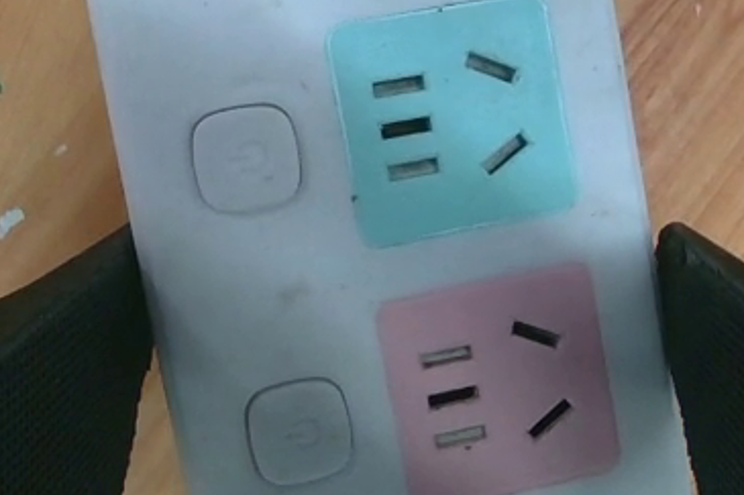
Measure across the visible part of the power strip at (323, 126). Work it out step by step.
Real span ≈ 7.5 cm
Edge pixels: (121, 160), (621, 76)
Apparent span = √((621 - 121)² + (160 - 76)²) = 507 px
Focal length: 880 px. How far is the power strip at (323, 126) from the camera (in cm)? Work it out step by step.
Distance from the camera = focal length · real span / apparent span = 880 · 7.5 / 507 = 13.0 cm
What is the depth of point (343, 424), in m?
0.130
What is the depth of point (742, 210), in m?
0.170
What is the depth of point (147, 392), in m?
0.156
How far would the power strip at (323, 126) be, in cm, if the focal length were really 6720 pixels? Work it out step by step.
Distance from the camera = focal length · real span / apparent span = 6720 · 7.5 / 507 = 99.4 cm
